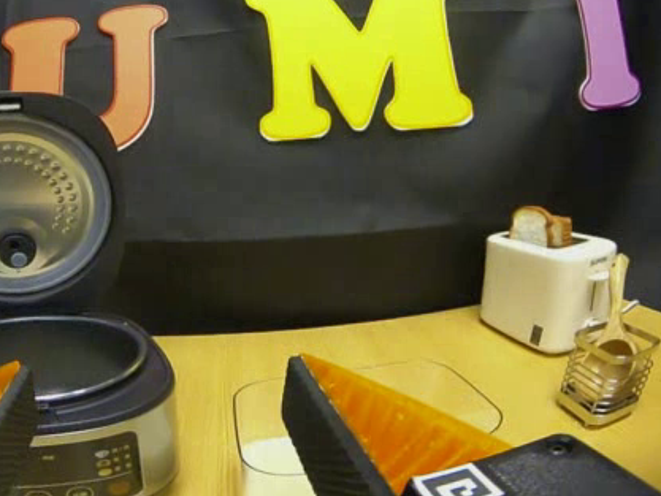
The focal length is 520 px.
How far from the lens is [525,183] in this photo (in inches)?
28.82

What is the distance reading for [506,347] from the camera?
2.089 feet

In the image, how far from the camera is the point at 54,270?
42.6 cm

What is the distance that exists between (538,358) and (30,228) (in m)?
0.60

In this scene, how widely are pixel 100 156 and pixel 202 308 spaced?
43.3cm

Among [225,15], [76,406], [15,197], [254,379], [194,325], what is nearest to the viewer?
[76,406]

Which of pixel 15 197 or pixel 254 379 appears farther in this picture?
pixel 254 379

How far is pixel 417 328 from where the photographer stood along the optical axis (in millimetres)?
754

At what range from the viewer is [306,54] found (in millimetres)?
688

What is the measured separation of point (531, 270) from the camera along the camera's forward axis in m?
0.61

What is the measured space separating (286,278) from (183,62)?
16.29 inches

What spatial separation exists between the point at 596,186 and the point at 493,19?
0.33 meters

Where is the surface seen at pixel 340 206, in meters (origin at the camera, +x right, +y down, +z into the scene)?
(0.015, -0.068, 0.747)

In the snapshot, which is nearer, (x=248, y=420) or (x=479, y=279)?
(x=248, y=420)

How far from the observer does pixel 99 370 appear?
38.6cm

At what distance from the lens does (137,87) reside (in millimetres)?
707

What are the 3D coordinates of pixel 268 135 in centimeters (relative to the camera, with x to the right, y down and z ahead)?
(-8.9, -18.8, 72.4)

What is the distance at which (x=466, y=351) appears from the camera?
2.125 ft

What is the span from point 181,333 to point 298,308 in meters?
0.20

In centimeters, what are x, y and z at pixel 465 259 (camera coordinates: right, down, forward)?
(21.4, 2.6, 77.7)

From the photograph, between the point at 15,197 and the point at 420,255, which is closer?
the point at 15,197

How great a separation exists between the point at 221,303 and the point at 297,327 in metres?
0.13

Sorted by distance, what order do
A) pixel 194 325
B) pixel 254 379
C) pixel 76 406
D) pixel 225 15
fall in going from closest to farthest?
pixel 76 406 < pixel 254 379 < pixel 225 15 < pixel 194 325
